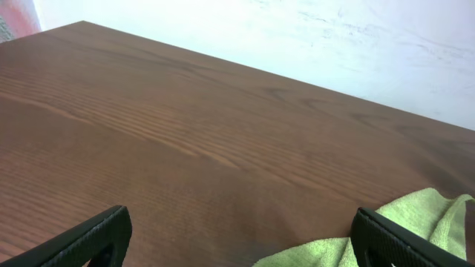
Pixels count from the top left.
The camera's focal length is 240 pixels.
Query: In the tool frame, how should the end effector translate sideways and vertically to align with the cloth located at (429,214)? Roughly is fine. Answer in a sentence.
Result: It's 26 centimetres right and 17 centimetres down.
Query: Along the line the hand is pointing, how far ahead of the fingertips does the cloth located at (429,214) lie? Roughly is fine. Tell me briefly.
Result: 18 centimetres from the fingertips.
